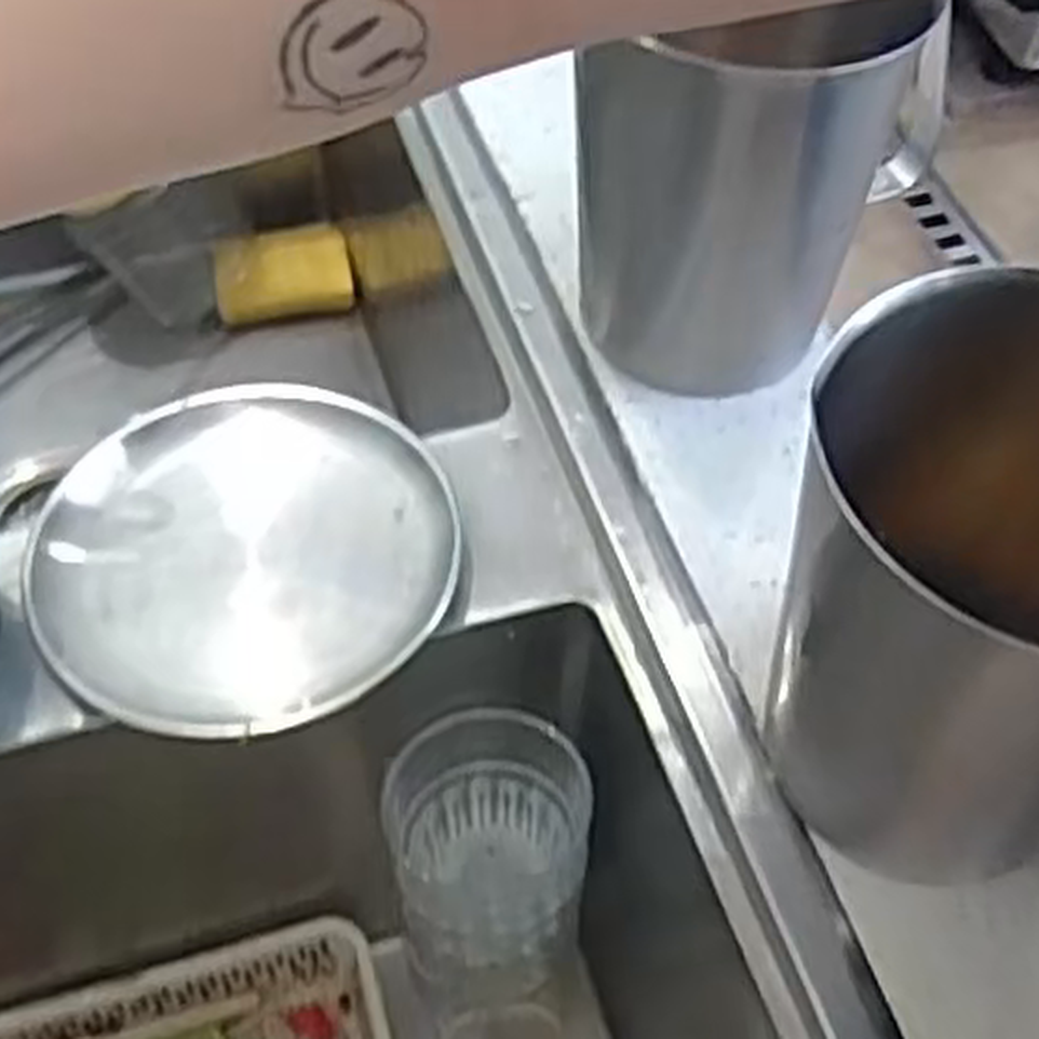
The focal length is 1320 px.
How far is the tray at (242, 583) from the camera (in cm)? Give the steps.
Edge pixels: (25, 560), (461, 560)
True size ~ 17.7 cm
Size in pixels = 461 - 25 = 436 px
Distance from the camera = focal length * true size / size in pixels = 1320 * 17.7 / 436 = 53.6 cm
